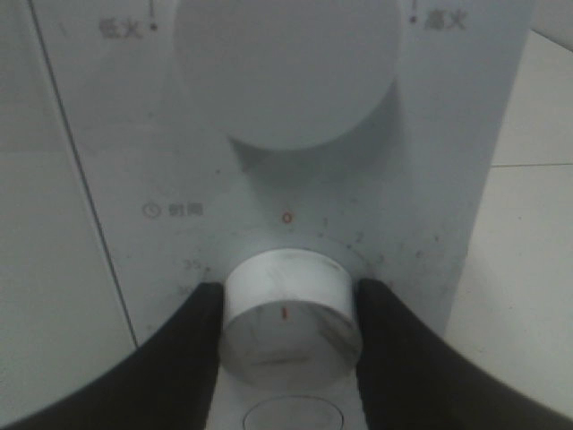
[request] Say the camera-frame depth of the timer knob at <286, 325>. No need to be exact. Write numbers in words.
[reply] four inches
